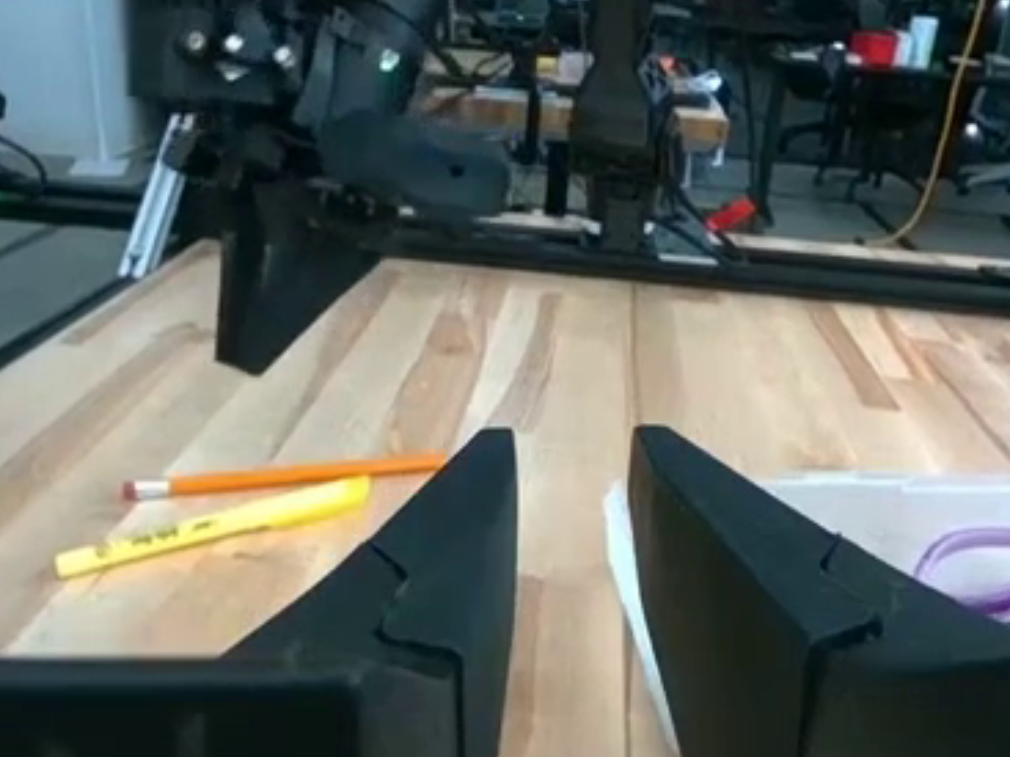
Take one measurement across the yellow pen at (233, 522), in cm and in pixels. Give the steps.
Real span ≈ 13.3 cm
Opposite edges: (56, 564), (367, 491)
Apparent span = √((367 - 56)² + (564 - 491)²) = 319 px
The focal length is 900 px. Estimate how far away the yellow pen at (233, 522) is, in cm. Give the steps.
Depth = focal length × real span / apparent span = 900 × 13.3 / 319 = 37.5 cm
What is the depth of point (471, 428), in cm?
49.8
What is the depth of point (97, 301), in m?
0.637
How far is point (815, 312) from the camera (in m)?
0.713
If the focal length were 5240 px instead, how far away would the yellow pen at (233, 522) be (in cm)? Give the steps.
Depth = focal length × real span / apparent span = 5240 × 13.3 / 319 = 218.5 cm
